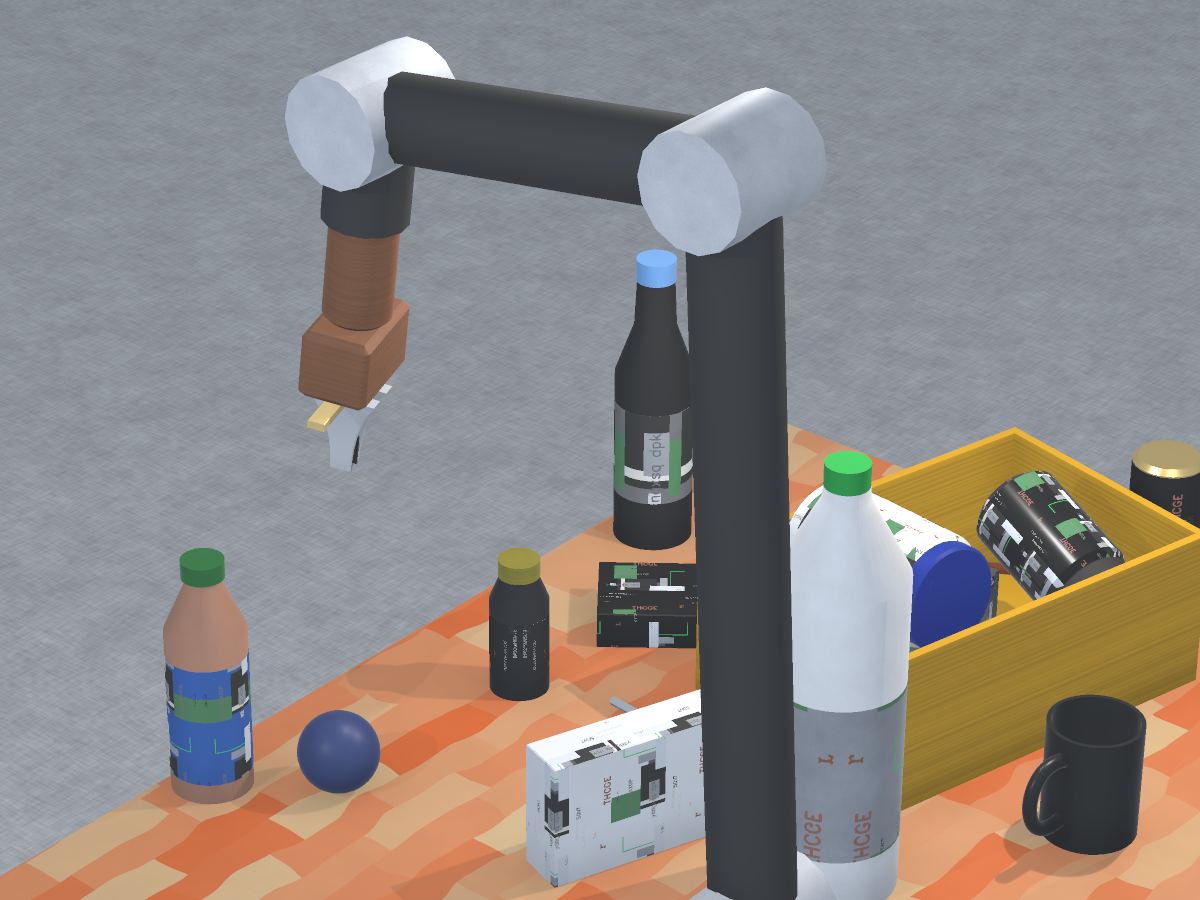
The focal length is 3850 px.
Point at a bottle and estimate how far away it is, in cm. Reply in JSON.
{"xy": [653, 416], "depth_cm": 286.4}
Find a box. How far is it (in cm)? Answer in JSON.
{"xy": [615, 790], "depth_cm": 251.7}
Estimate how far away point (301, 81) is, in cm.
225.7
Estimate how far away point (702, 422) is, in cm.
216.1
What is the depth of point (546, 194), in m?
5.105
